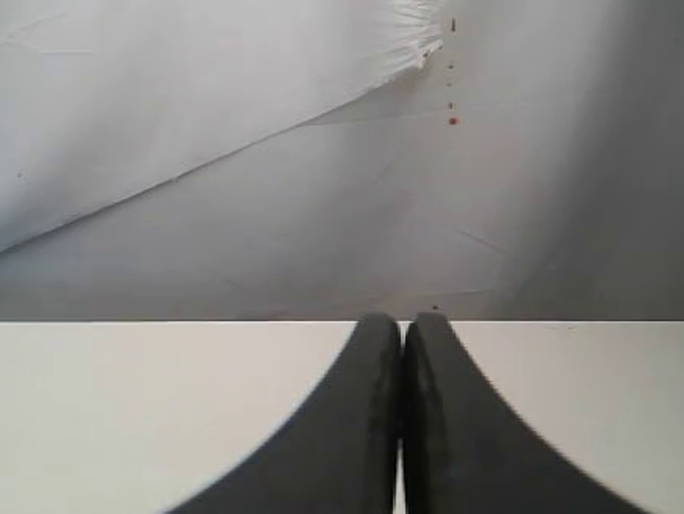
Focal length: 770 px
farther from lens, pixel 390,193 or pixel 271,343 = Pixel 390,193
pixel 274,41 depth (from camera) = 91.6 centimeters
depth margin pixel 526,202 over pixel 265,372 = 34.4 centimeters
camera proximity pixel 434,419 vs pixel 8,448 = Pixel 434,419
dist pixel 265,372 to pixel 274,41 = 44.4 centimeters
